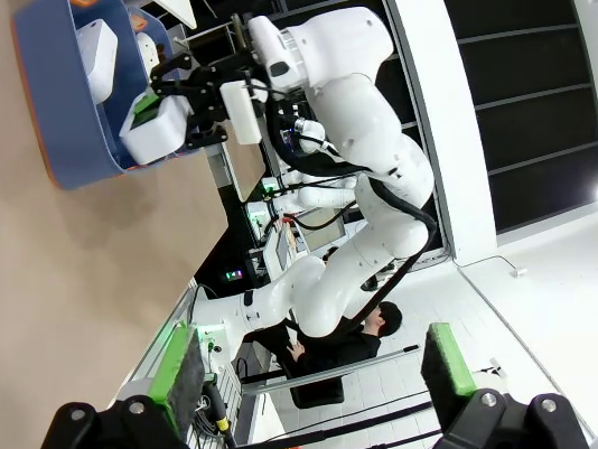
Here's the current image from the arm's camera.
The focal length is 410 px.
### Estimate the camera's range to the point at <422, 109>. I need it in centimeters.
around 345.5 centimeters

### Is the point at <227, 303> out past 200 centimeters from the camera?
no

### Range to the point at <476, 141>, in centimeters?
around 341.7 centimeters

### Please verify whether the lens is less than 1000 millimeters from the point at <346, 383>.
no

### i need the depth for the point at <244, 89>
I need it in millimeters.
around 421 millimeters

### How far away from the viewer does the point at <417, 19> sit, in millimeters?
around 3211 millimeters

